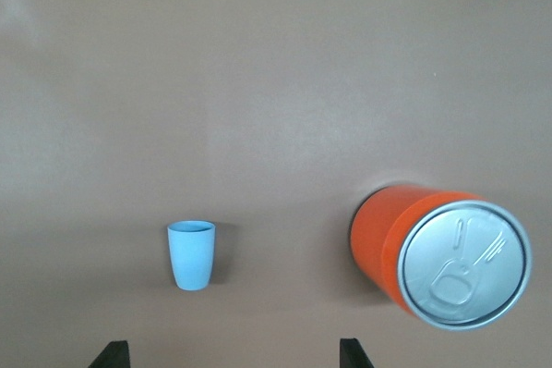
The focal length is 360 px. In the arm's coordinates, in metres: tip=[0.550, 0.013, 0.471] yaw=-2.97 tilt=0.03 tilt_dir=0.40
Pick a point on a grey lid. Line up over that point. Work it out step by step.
Grey lid: pixel (464, 260)
Spot straight below the gripper: (257, 215)
Error right in the image ≈ 0.258 m
Error up in the image ≈ -0.032 m
Image right, in the arm's axes = (cos(yaw), sin(yaw)) = (cos(-2.97), sin(-2.97)) = (-0.985, -0.171)
Image up, in the arm's axes = (-sin(yaw), cos(yaw)) = (0.171, -0.985)
Move = error right × image right + error up × image up = 0.258 × (-0.985, -0.171) + (-0.032) × (0.171, -0.985) = (-0.260, -0.013) m
Target = tip + move = (0.550, 0.013) + (-0.260, -0.013) = (0.290, 0.000) m
Length of the move = √((-0.260)² + (-0.013)²) = 0.260 m
Lined up already (within 0.02 m)? 0.260 ≥ 0.02, so no
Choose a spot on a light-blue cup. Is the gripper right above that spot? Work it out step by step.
Light-blue cup: pixel (192, 239)
Spot straight below the gripper: (257, 215)
Error right in the image ≈ -0.105 m
Error up in the image ≈ -0.031 m
Image right, in the arm's axes = (cos(yaw), sin(yaw)) = (cos(-2.97), sin(-2.97)) = (-0.985, -0.171)
Image up, in the arm's axes = (-sin(yaw), cos(yaw)) = (0.171, -0.985)
Move = error right × image right + error up × image up = -0.105 × (-0.985, -0.171) + (-0.031) × (0.171, -0.985) = (0.098, 0.048) m
Target = tip + move = (0.550, 0.013) + (0.098, 0.048) = (0.648, 0.061) m
Length of the move = √(0.098² + 0.048²) = 0.109 m
Lined up (within 0.02 m)? 0.109 ≥ 0.02, so no
